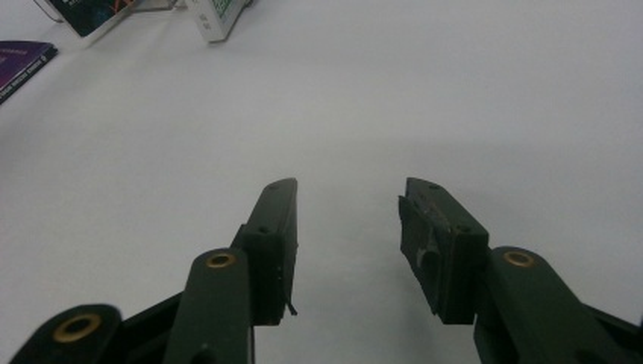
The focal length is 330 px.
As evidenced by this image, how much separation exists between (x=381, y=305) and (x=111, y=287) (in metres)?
0.117

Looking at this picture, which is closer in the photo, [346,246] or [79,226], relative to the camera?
[346,246]

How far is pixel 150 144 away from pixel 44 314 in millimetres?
97

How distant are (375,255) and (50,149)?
0.221 metres

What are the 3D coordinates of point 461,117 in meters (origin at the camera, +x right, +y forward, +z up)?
(0.066, 0.154, 0.031)

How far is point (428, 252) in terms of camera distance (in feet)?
0.267

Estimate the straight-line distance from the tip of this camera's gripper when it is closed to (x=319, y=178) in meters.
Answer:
0.043

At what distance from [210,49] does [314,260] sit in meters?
0.185

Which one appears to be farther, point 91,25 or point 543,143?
point 91,25

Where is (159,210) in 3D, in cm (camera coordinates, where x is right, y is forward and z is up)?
(-8.0, 16.4, -1.3)

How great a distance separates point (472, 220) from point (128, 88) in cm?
24.6

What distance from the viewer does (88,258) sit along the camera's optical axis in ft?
0.511

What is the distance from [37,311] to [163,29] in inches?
8.93

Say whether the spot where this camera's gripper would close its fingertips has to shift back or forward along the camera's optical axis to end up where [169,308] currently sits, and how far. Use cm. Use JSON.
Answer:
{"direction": "back", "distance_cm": 4.7}

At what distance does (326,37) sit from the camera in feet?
0.708

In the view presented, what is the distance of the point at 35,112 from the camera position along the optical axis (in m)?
0.242

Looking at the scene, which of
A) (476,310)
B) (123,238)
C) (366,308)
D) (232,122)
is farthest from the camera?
(232,122)

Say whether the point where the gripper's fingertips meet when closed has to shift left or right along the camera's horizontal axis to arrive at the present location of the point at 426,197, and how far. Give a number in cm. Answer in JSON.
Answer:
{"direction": "right", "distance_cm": 1.9}

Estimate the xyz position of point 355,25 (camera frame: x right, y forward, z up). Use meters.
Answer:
(0.023, 0.216, 0.105)

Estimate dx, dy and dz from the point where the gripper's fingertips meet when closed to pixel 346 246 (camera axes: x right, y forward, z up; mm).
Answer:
(1, 19, -17)

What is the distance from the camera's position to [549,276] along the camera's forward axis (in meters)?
0.063

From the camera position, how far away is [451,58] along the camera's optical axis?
178mm

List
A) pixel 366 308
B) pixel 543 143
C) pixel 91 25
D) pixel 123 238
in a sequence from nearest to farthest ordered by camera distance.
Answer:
pixel 366 308
pixel 543 143
pixel 123 238
pixel 91 25

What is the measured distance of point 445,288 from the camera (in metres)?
0.075

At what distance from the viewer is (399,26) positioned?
0.205 m

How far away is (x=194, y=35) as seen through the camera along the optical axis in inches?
10.07

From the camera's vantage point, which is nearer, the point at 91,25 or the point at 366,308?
the point at 366,308
